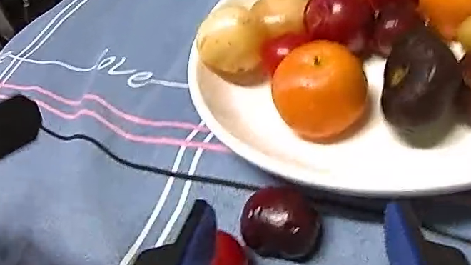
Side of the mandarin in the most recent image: right.
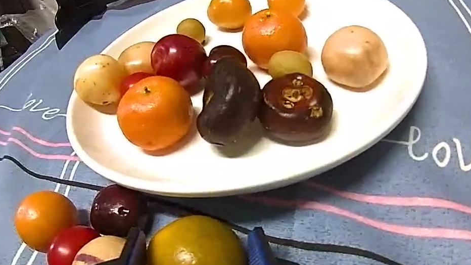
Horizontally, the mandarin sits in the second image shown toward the left.
